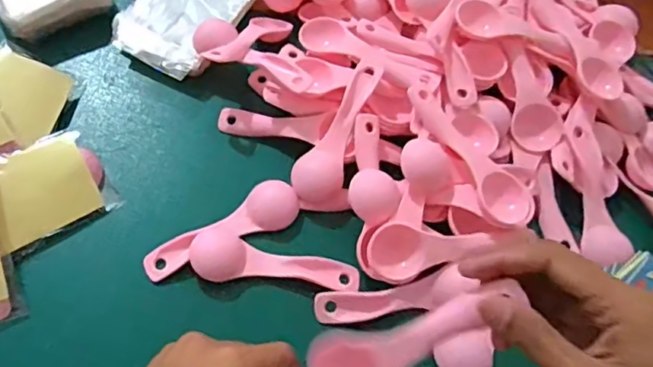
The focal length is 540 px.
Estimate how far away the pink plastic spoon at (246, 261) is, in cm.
35.9
